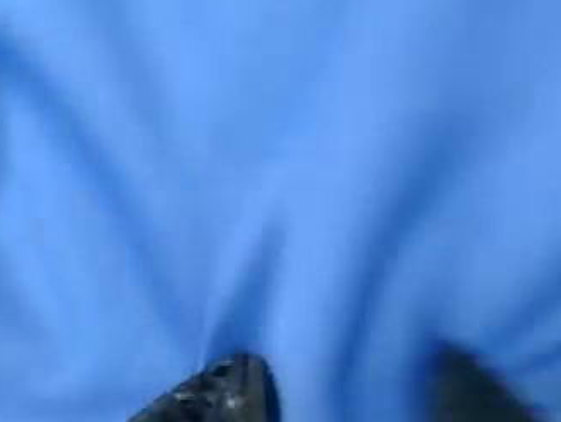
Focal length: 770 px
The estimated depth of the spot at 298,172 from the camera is 4.7 inches.
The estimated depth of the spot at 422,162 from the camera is 4.5 inches.
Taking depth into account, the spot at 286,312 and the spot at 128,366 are 1.2 inches apart.
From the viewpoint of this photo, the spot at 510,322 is 4.6 inches away.
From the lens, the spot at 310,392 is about 4.8 inches away.
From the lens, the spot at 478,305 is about 4.6 inches away.
